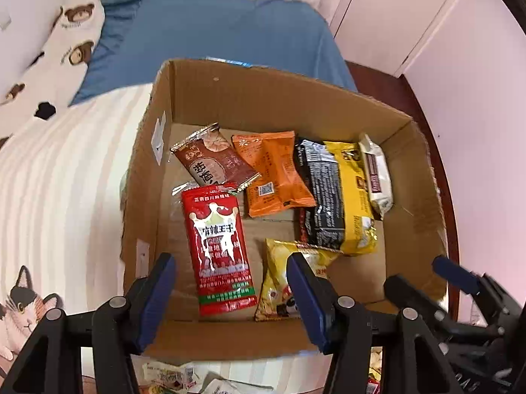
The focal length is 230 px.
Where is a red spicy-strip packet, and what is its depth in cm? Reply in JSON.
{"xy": [212, 219], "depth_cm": 24.5}
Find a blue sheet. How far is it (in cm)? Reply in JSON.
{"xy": [145, 30], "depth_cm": 85.9}
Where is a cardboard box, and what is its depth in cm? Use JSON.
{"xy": [195, 93], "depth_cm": 24.1}
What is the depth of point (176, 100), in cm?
25.0
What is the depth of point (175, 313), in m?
0.225
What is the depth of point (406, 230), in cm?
25.9
